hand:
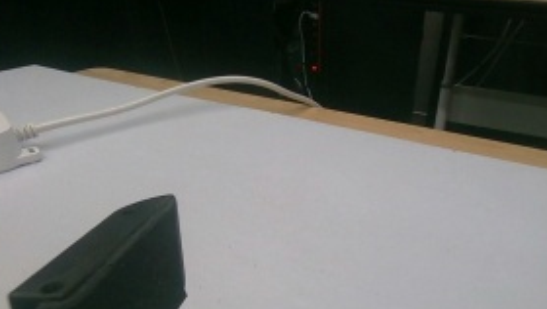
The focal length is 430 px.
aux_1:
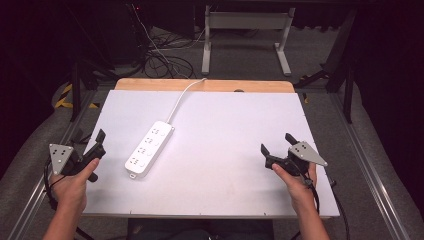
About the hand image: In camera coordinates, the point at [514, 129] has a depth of 63.7 inches.
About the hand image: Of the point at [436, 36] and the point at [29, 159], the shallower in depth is the point at [29, 159].
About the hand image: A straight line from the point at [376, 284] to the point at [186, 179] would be 7.0 inches long.
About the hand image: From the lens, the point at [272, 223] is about 11.1 inches away.
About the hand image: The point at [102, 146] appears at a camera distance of 15.8 inches.
